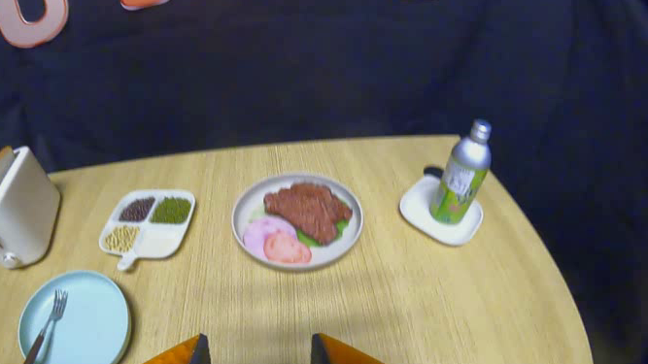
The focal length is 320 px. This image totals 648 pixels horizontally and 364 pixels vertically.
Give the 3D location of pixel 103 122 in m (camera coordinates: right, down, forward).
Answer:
(-0.551, -0.193, 0.663)

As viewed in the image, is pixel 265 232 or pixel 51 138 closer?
pixel 265 232

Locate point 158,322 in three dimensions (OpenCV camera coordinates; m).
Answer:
(-0.208, 0.209, 0.334)

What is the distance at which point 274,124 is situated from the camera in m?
0.734

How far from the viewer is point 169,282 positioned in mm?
389

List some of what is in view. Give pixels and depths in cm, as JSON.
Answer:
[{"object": "plate", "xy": [95, 333], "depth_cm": 29.6}]

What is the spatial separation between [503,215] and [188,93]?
0.702 m

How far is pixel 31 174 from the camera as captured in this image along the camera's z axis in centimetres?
41.0

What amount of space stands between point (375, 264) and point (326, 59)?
0.473 meters

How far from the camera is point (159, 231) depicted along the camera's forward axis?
0.457 metres

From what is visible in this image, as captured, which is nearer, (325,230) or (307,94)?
(325,230)

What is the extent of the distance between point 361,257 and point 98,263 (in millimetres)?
419

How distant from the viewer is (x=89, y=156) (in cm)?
73.4

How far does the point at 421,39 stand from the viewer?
1.978 ft

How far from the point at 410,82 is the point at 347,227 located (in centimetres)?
43.2

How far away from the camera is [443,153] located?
682 millimetres

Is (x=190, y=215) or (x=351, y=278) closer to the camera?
(x=351, y=278)

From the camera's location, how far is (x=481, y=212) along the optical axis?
0.506 metres
